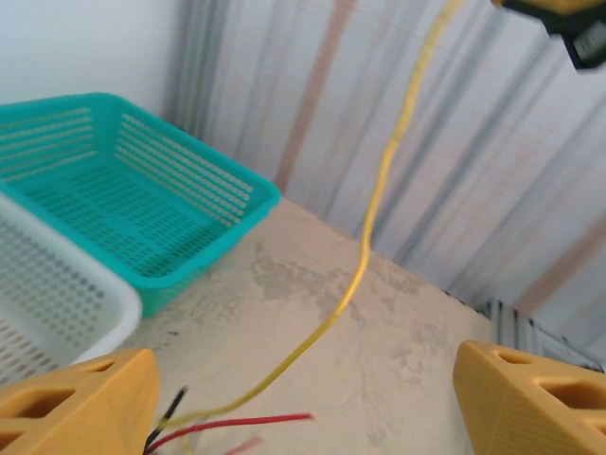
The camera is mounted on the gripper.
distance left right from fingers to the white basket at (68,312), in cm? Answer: left 22.0
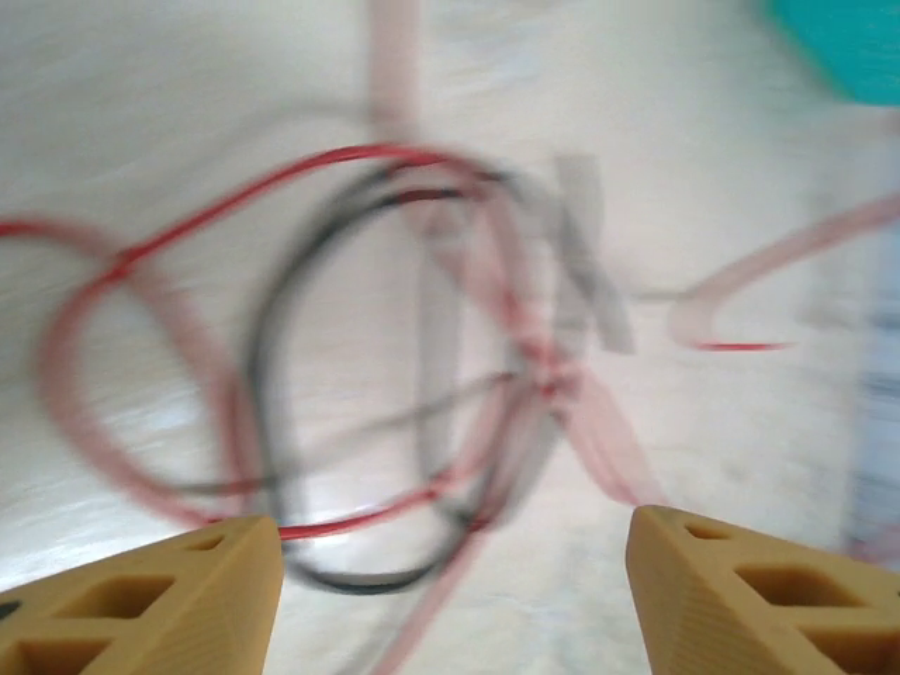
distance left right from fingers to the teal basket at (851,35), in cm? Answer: right 23.9
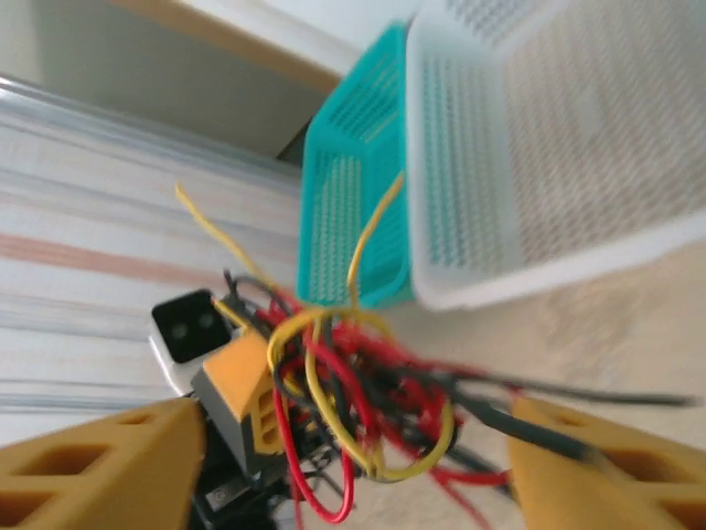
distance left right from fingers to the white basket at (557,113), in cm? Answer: right 19.4
